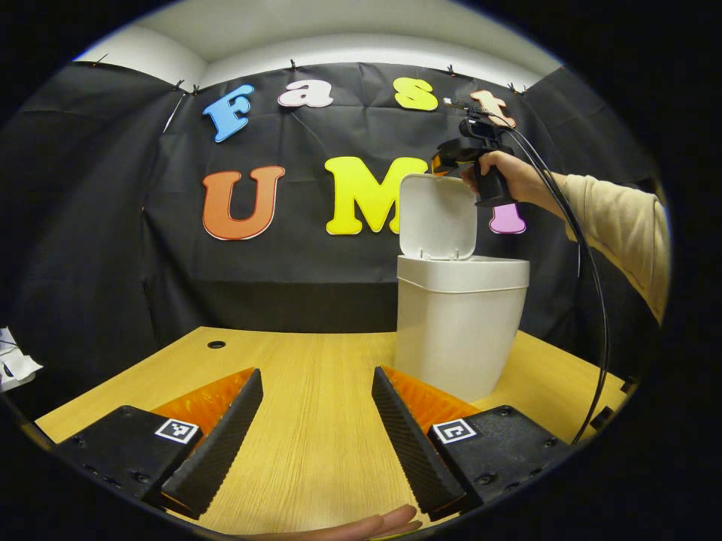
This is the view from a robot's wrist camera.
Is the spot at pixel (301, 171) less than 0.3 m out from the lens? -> No.
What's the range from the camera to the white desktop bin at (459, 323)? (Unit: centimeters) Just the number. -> 29
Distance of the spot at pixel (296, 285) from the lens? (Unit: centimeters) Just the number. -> 69
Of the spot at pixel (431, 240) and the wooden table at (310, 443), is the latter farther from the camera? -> No.
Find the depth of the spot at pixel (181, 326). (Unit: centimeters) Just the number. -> 63
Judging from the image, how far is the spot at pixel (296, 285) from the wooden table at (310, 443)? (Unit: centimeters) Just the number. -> 52
